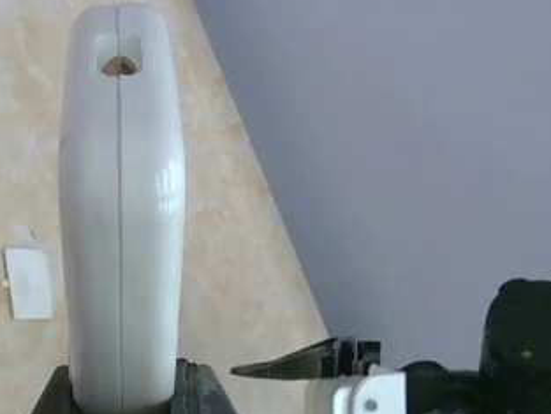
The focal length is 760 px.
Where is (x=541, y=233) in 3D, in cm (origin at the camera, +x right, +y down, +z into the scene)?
(26.4, 3.0, 82.9)

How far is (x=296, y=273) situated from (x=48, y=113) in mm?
372

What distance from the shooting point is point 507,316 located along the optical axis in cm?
40.9

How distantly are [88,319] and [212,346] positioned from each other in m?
0.570

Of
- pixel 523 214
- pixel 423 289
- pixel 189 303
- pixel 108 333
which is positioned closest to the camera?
pixel 108 333

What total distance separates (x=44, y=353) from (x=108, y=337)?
40.9 centimetres

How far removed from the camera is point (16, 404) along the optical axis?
1.488 feet

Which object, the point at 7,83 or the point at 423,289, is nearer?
the point at 7,83

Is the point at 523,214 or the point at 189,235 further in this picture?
the point at 523,214

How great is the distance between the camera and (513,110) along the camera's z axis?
81.0 cm

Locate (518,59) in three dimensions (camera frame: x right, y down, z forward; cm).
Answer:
(22.7, -13.9, 79.8)

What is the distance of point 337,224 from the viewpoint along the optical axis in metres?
0.904

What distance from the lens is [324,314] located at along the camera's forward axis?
0.936 m

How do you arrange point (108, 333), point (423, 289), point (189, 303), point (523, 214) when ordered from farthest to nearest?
point (423, 289) > point (523, 214) > point (189, 303) > point (108, 333)

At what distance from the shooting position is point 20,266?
19.32 inches

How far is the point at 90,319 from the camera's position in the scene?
4.16 inches

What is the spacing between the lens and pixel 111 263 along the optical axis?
0.330ft

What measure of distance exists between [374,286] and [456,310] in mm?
93

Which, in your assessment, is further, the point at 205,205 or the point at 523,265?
the point at 523,265

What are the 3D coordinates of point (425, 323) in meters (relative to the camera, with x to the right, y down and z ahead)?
(0.165, 0.134, 0.896)

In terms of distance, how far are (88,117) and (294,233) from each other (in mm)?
825

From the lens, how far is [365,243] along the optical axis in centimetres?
89.8

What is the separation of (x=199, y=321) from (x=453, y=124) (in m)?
0.349
